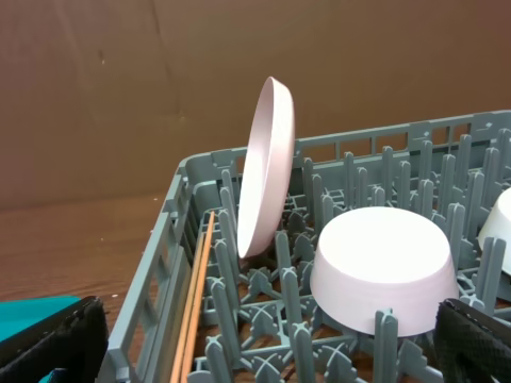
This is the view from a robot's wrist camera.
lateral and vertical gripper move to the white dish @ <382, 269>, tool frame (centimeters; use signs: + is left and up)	[-7.9, -8.2]
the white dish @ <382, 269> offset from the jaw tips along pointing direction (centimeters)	12.8
